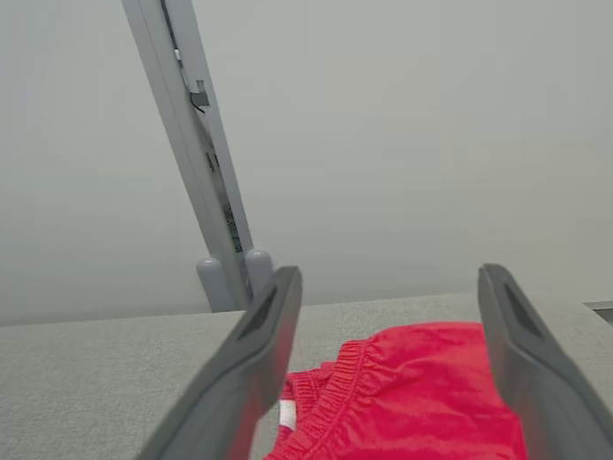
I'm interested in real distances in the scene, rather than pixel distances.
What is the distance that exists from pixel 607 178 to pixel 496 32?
29.2 cm

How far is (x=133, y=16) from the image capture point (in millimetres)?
535

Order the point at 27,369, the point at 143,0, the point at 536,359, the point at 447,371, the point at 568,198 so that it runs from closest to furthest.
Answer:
1. the point at 536,359
2. the point at 447,371
3. the point at 27,369
4. the point at 143,0
5. the point at 568,198

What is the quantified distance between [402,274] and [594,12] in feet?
1.559

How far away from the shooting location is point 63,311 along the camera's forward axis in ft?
2.682

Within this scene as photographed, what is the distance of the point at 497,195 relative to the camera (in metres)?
0.631

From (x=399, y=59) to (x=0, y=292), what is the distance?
2.421 feet

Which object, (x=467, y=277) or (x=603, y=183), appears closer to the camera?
(x=603, y=183)

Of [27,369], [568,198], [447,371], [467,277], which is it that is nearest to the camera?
[447,371]

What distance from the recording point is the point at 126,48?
556 millimetres

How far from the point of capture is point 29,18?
54.4 centimetres

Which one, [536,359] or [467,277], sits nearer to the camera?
[536,359]

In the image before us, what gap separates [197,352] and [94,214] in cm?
39.0

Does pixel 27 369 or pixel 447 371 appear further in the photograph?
pixel 27 369

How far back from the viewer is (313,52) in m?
0.541

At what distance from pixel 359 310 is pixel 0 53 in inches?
20.85

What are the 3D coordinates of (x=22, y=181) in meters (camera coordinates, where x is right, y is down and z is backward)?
(-0.391, -0.068, -0.675)

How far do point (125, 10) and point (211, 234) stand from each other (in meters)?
0.327

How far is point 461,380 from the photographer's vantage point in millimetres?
274

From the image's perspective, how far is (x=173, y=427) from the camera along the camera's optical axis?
0.071 metres

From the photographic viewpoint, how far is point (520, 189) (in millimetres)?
621

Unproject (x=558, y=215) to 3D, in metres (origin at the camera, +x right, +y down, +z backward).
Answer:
(0.396, -0.020, -0.641)

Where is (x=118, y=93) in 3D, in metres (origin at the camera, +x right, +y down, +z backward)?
(-0.234, -0.173, -0.590)
